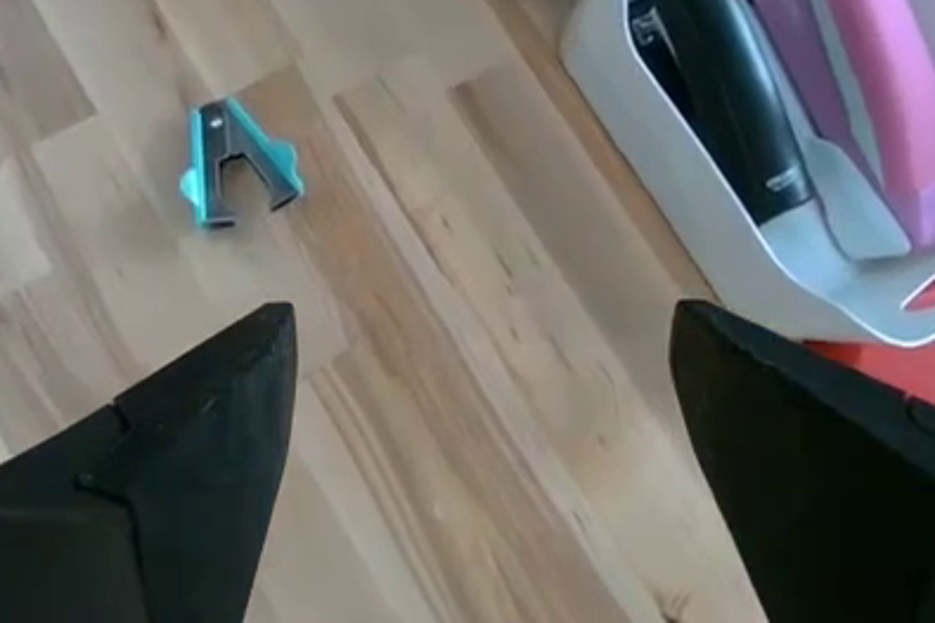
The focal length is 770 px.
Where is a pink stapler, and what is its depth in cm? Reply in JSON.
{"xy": [872, 36], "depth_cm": 31.6}
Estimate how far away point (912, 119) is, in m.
0.316
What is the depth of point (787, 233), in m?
0.359
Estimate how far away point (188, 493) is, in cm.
6.9
